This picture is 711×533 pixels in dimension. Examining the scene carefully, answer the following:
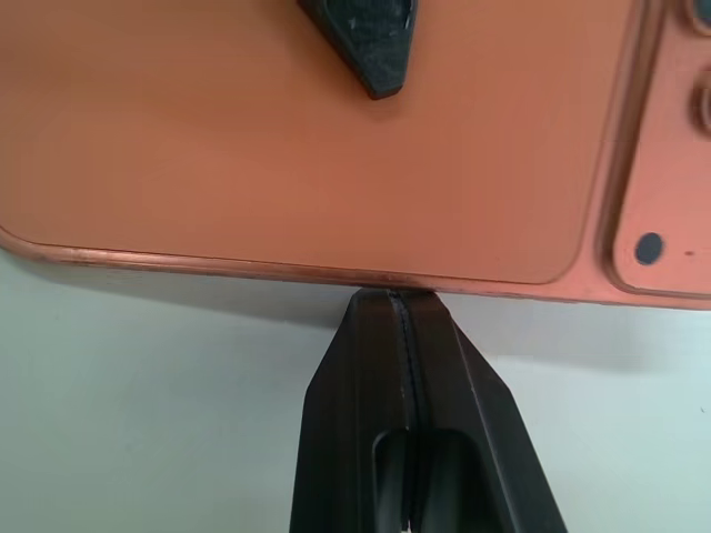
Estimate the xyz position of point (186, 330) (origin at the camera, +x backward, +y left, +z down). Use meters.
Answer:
(-0.091, 0.034, 0.013)

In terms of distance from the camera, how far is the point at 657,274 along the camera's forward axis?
0.299ft

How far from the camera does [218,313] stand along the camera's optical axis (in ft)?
0.305

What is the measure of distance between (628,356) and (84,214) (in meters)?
0.137

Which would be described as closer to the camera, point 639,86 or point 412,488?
point 412,488

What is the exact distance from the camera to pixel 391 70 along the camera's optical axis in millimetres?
76

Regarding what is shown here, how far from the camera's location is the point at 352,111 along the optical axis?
0.084 meters

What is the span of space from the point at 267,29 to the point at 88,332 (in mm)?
69

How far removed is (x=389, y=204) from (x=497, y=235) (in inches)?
0.90

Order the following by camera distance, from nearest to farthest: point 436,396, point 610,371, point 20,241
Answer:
1. point 436,396
2. point 20,241
3. point 610,371

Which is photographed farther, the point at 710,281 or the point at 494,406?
the point at 710,281

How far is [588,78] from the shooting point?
88 mm

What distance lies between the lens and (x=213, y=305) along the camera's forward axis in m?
0.093

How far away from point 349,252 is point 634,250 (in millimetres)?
59

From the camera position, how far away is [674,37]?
0.279ft

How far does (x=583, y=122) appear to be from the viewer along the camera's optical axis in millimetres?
90

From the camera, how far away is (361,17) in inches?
2.84

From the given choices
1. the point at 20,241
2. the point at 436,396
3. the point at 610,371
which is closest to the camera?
the point at 436,396

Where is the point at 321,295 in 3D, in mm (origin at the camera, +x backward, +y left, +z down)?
(-99, 6, 7)

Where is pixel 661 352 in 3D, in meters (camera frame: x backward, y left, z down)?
(-0.126, -0.091, 0.025)

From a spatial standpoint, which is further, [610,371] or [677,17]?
[610,371]

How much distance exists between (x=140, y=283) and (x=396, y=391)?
0.058m
